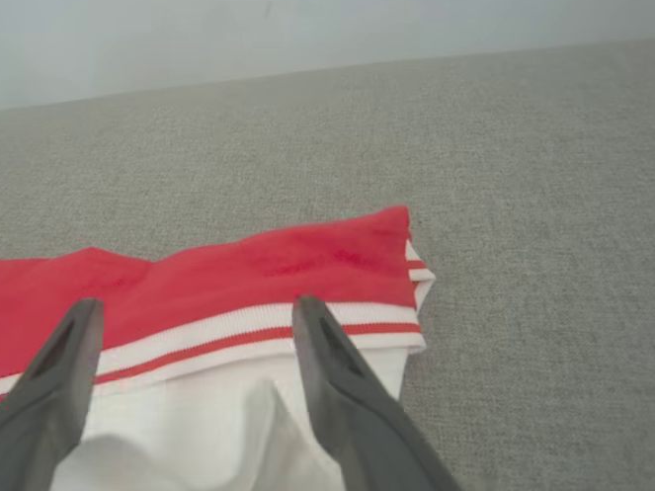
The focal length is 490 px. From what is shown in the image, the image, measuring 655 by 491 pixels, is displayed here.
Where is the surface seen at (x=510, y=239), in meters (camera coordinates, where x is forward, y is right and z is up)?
(0.203, 0.067, 0.002)

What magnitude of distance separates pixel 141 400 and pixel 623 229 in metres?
0.184

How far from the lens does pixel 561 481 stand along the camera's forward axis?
0.460ft

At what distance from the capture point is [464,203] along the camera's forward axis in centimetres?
22.0

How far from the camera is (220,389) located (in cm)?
14.4

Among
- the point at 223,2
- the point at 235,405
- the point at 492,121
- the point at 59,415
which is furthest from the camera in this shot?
the point at 223,2

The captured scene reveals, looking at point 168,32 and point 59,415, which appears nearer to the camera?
point 59,415

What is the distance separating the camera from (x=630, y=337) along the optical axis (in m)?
0.171

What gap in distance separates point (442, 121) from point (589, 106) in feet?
0.237

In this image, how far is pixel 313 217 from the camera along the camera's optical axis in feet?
0.714

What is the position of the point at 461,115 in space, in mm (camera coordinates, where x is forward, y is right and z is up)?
(280, 69, 69)

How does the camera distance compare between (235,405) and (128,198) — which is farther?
(128,198)

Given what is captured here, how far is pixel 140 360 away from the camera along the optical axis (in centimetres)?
14.7

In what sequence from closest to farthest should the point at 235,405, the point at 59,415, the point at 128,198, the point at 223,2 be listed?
1. the point at 59,415
2. the point at 235,405
3. the point at 128,198
4. the point at 223,2

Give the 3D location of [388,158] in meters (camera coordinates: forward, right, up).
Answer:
(0.250, 0.028, 0.042)

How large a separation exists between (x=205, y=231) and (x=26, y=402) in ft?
0.496

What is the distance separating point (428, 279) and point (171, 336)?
0.300ft

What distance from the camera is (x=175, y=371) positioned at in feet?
0.475

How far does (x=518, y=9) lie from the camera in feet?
1.592

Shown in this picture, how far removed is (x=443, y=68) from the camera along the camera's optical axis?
33.8 cm

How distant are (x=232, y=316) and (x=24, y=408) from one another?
87mm

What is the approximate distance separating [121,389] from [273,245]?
2.82 inches

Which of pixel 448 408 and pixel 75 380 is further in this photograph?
pixel 448 408
